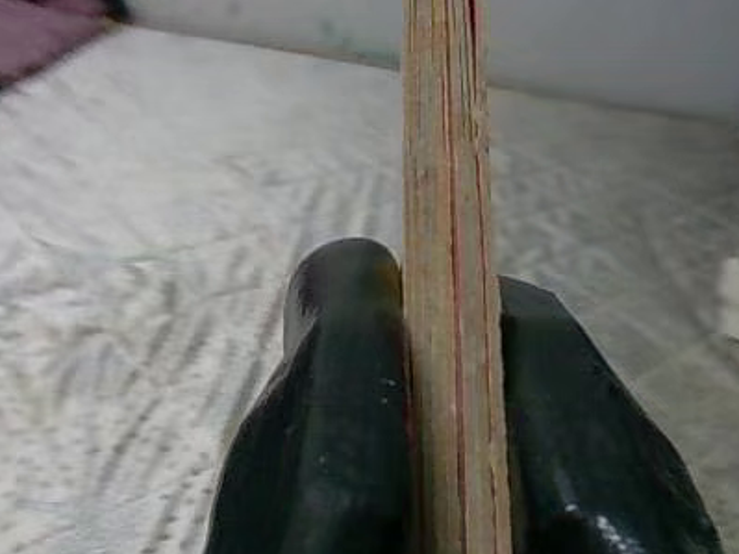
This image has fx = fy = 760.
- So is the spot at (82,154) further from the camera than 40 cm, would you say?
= Yep.
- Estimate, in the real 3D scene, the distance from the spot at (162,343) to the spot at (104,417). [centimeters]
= 10.2
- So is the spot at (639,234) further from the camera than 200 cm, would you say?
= Nope.
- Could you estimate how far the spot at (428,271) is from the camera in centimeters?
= 7.7
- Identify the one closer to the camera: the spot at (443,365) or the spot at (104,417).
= spot at (443,365)
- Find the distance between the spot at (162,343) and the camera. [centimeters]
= 69.0
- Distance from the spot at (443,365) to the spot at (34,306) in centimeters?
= 72.0
